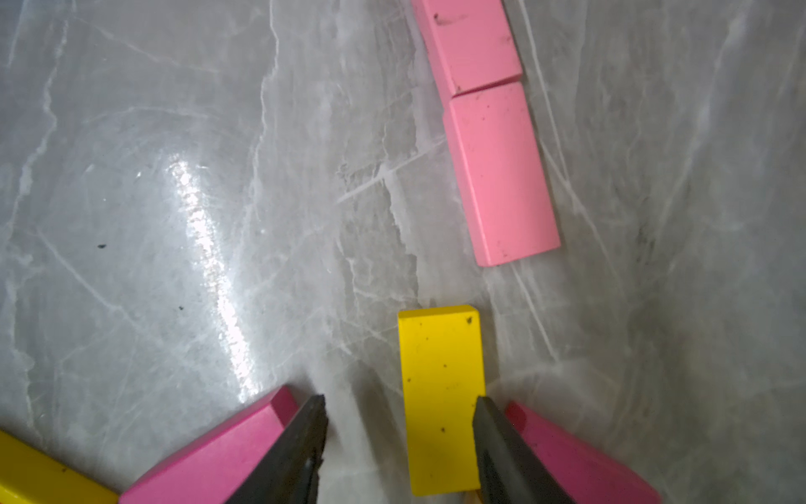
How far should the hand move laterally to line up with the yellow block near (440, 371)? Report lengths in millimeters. Right by 14 mm.
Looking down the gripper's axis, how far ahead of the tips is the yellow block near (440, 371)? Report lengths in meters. Roughly 0.011 m.
